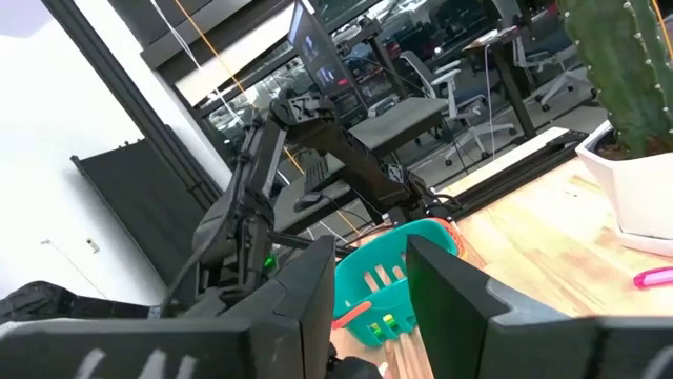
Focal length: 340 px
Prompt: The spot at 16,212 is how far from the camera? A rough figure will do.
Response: Roughly 2.4 meters

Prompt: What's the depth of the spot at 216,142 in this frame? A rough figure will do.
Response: Roughly 3.7 meters

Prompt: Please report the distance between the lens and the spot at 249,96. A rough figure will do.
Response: Roughly 3.6 meters

